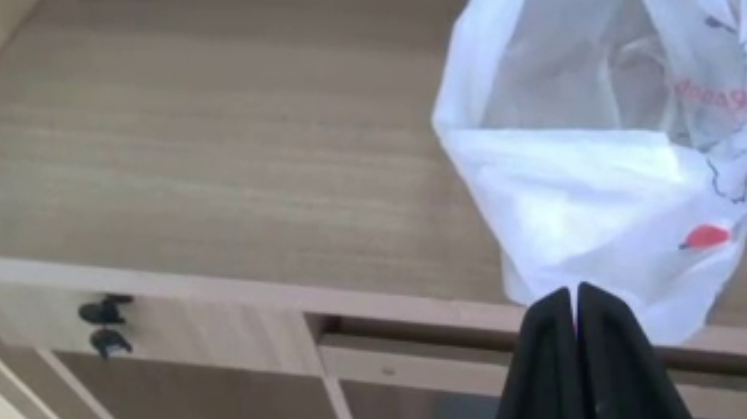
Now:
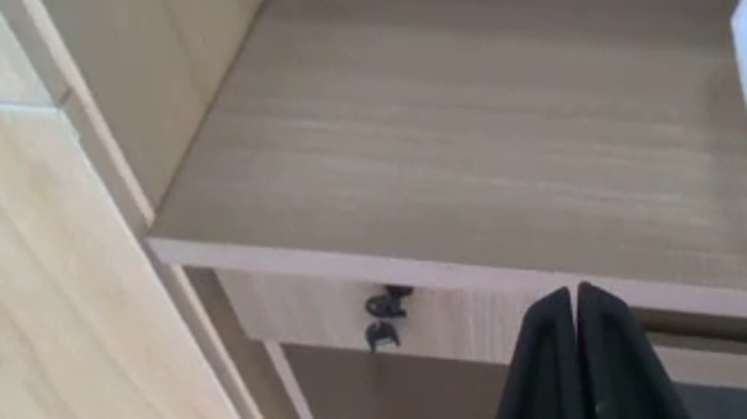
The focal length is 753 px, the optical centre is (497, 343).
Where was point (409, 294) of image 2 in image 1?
[129, 302]
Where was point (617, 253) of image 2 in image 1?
[309, 260]
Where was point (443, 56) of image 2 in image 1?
[195, 63]
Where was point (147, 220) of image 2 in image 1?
out of view
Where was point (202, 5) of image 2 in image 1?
out of view
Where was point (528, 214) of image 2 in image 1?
[231, 221]
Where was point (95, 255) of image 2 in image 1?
out of view
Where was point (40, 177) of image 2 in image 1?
out of view
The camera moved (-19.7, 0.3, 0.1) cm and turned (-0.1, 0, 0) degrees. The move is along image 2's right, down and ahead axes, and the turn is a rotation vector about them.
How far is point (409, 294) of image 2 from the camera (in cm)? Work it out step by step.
Match in image 1: (129, 302)
Lens distortion: small
Without the rotation = (129, 302) rotated by (0.1, 0, 0) degrees = (129, 301)
Disparity in x = 129 - 409 = -280 px
Pixels from centre = 129 - 497 = -368 px
Depth = (focal length * move right - pixels from centre * move ahead) / disparity = (753 * (-19.7) - (-368) * 0.1) / (-280) = (-14834.1 - (-36.8)) / (-280) = -14797.3 / (-280) = 52.8 cm
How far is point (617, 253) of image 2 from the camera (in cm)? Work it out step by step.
Match in image 1: (309, 260)
Lens distortion: small
Without the rotation = (309, 260) rotated by (0.1, 0, 0) degrees = (309, 259)
Disparity in x = 309 - 617 = -308 px
Pixels from centre = 309 - 497 = -188 px
Depth = (focal length * move right - pixels from centre * move ahead) / disparity = (753 * (-19.7) - (-188) * 0.1) / (-308) = (-14834.1 - (-18.8)) / (-308) = -14815.3 / (-308) = 48.1 cm
